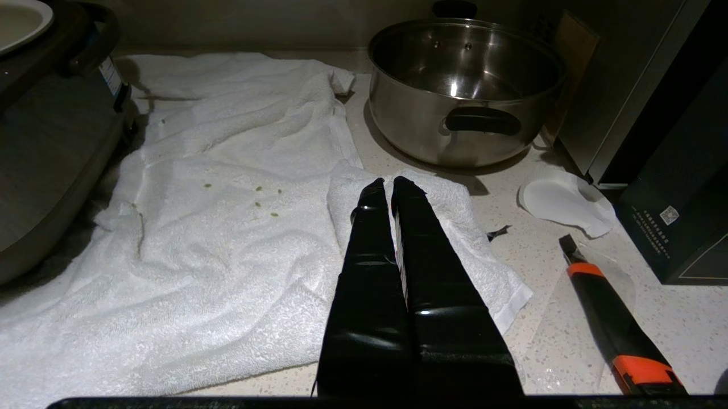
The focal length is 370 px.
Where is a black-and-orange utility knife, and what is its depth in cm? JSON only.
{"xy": [645, 375], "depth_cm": 27.9}
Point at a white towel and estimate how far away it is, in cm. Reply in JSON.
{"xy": [183, 308], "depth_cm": 32.0}
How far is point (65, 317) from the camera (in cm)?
31.2
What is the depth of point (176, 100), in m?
0.566
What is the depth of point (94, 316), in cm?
31.2
